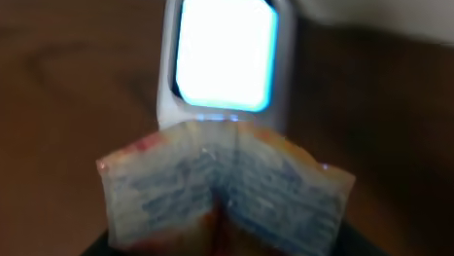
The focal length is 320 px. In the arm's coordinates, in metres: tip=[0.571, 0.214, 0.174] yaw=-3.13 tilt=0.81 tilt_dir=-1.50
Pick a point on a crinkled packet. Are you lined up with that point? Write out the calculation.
Crinkled packet: at (223, 190)
Spot straight below the gripper: (219, 224)
Offset right in the image: about 0.002 m
Offset up in the image: about 0.006 m
Image right, in the arm's axes = (cos(yaw), sin(yaw)) = (cos(-3.13), sin(-3.13)) = (-1.000, -0.012)
Image up, in the arm's axes = (-sin(yaw), cos(yaw)) = (0.012, -1.000)
Move = offset right * image right + offset up * image up = 0.002 * (-1.000, -0.012) + 0.006 * (0.012, -1.000) = (-0.002, -0.006) m
New position = tip + move = (0.571, 0.214) + (-0.002, -0.006) = (0.569, 0.208) m
Length of the move = sqrt((-0.002)^2 + (-0.006)^2) = 0.006 m
Lined up (within 0.02 m)? 0.006 < 0.02, so yes
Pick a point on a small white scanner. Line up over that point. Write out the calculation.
Small white scanner: at (225, 51)
Spot straight below the gripper: (219, 224)
Offset right in the image: about -0.003 m
Offset up in the image: about 0.115 m
Image right, in the arm's axes = (cos(yaw), sin(yaw)) = (cos(-3.13), sin(-3.13)) = (-1.000, -0.012)
Image up, in the arm's axes = (-sin(yaw), cos(yaw)) = (0.012, -1.000)
Move = offset right * image right + offset up * image up = -0.003 * (-1.000, -0.012) + 0.115 * (0.012, -1.000) = (0.004, -0.115) m
New position = tip + move = (0.571, 0.214) + (0.004, -0.115) = (0.575, 0.099) m
Length of the move = sqrt(0.004^2 + (-0.115)^2) = 0.115 m
Lined up to begin with (within 0.02 m)? 0.115 >= 0.02, so no
